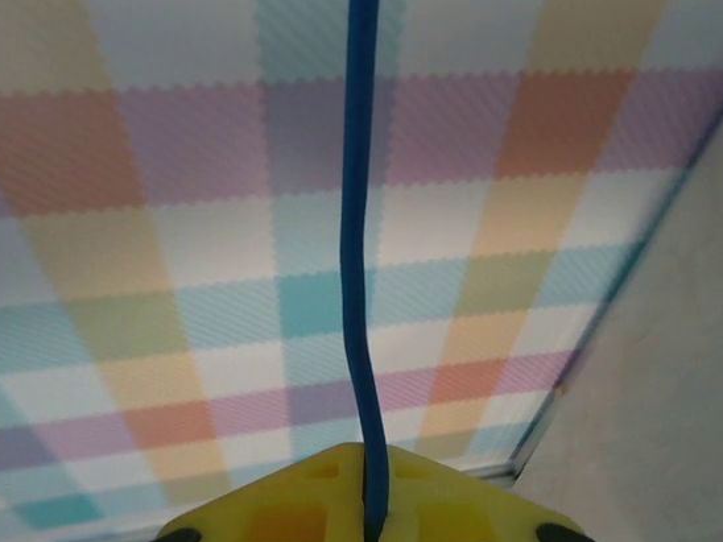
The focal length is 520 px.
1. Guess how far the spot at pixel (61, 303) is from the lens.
417 millimetres
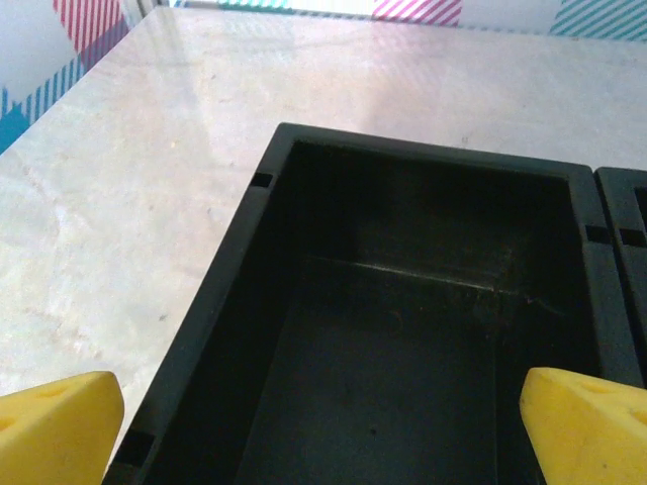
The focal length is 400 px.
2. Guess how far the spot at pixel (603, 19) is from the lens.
369 millimetres
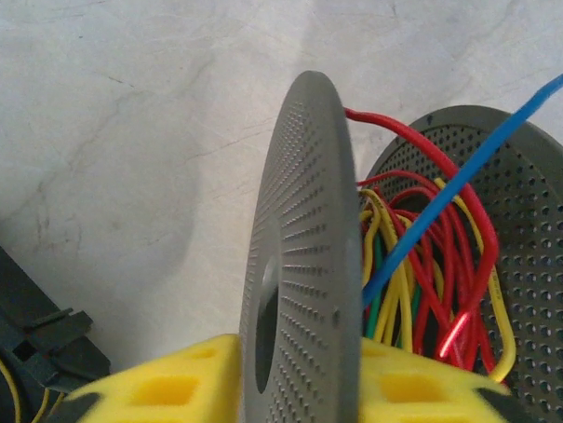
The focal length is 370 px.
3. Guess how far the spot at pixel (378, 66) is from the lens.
292 millimetres
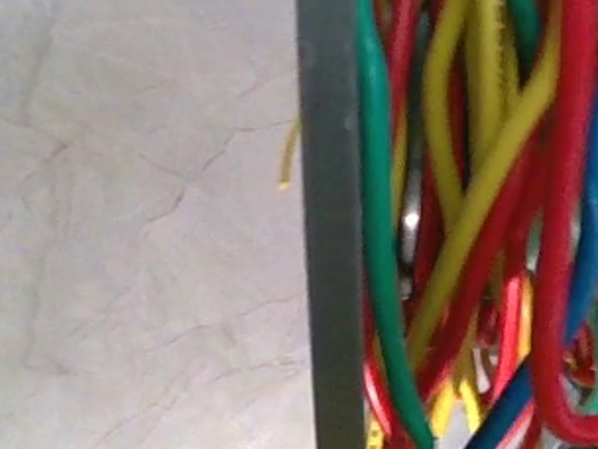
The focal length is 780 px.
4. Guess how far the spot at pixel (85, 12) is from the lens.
331 millimetres
